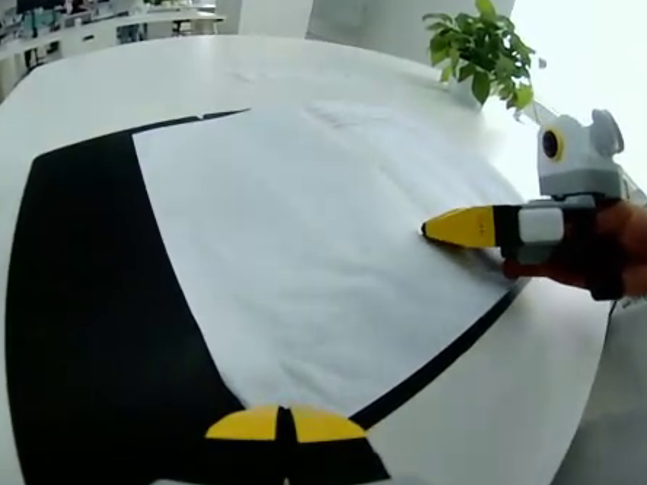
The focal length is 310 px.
The camera's distance to the point at (385, 439) comes out to 0.118 metres.
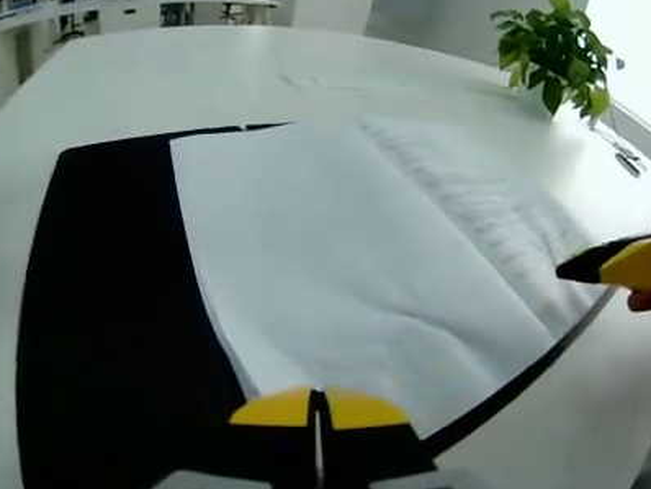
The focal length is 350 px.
The camera's distance to the point at (278, 53) comes out to 0.606 metres.
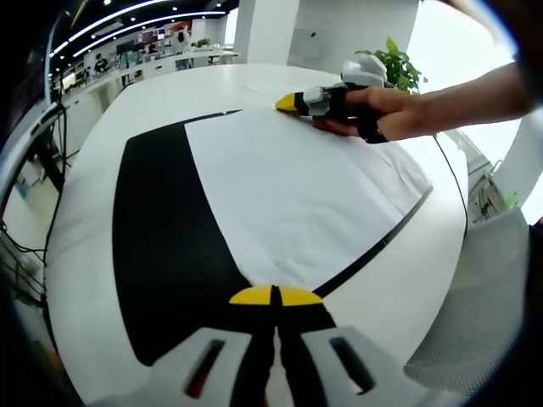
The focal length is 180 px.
The camera's distance to the point at (281, 220) comes out to 0.158 metres.
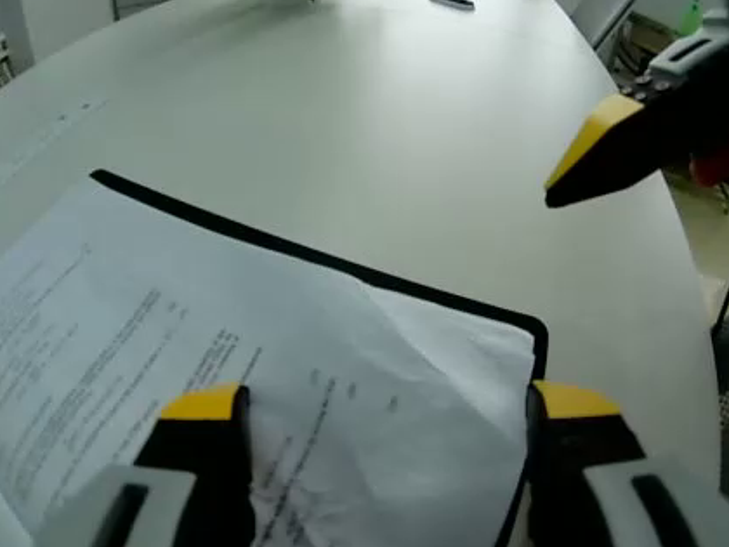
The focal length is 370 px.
The camera's distance to the point at (273, 292) comes out to 0.154 metres.
